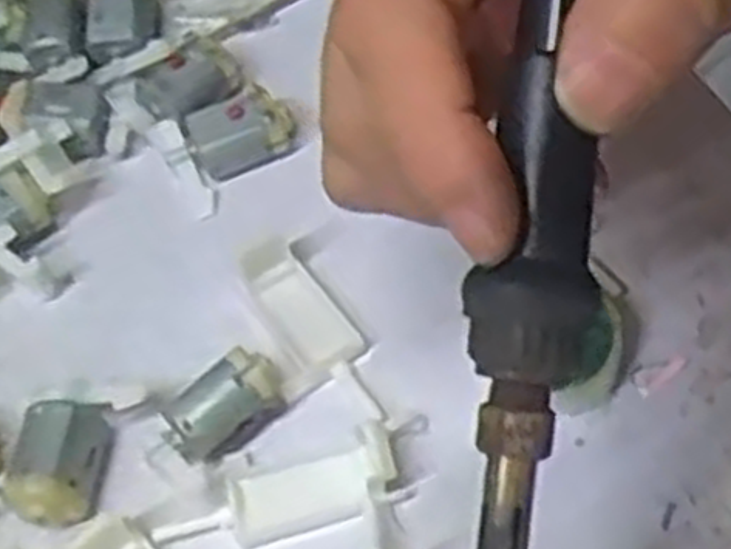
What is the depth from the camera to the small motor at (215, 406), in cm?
29.5
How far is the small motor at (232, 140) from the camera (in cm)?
34.4
